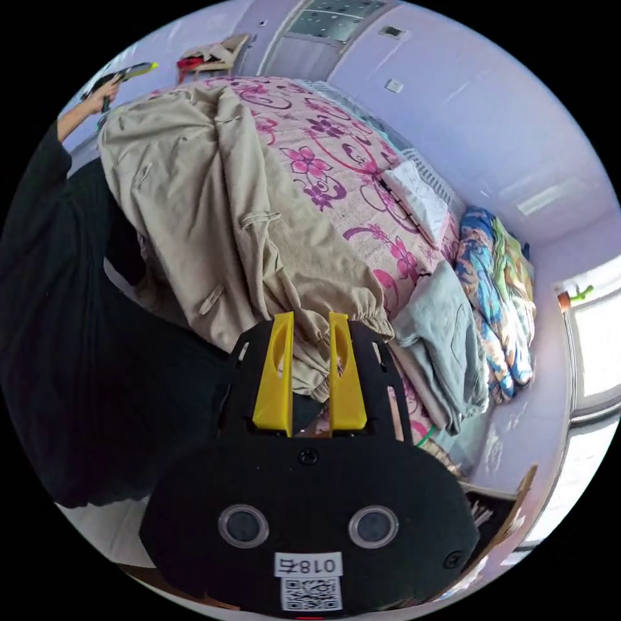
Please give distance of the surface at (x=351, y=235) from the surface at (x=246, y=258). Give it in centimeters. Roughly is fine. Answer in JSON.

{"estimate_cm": 23}

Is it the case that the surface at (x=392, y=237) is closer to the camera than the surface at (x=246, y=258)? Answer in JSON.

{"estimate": false}

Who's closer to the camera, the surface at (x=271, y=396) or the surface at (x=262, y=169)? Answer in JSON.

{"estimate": "surface at (x=271, y=396)"}

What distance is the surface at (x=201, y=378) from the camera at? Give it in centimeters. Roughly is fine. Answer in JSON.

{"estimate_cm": 22}

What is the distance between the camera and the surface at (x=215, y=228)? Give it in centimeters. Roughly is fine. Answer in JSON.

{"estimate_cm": 23}

